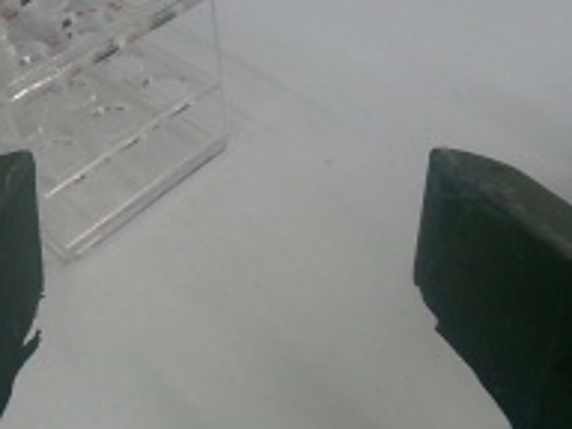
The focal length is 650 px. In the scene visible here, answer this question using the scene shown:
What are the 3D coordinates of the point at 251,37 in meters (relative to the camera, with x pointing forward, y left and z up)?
(0.307, 0.017, 0.084)

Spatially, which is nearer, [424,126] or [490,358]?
[490,358]

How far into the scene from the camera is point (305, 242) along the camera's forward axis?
226 millimetres

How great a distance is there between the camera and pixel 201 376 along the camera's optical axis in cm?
19.2

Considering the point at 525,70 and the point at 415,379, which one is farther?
the point at 525,70

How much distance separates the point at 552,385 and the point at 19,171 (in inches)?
2.88

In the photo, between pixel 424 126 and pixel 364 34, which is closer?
pixel 424 126

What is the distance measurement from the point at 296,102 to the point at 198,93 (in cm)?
5.7

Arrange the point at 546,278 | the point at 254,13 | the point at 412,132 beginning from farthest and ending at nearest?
1. the point at 254,13
2. the point at 412,132
3. the point at 546,278

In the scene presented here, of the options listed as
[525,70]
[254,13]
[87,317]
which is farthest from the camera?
[254,13]

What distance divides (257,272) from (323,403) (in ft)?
0.163

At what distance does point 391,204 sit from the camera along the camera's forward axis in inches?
9.36

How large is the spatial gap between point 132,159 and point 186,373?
9.5cm

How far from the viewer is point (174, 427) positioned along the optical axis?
0.181 metres

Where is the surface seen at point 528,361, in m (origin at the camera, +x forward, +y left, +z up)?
(0.081, -0.028, -0.017)

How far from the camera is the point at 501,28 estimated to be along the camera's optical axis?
30.8 cm

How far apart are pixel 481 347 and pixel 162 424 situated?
11.8 cm

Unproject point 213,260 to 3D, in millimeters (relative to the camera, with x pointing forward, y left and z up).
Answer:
(221, 25, -16)

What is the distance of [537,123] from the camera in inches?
10.42

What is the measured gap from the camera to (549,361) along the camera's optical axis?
7.7cm

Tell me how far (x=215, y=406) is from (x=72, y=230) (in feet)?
0.278

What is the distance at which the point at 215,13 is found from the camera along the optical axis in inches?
12.68

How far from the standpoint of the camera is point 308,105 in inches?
10.78
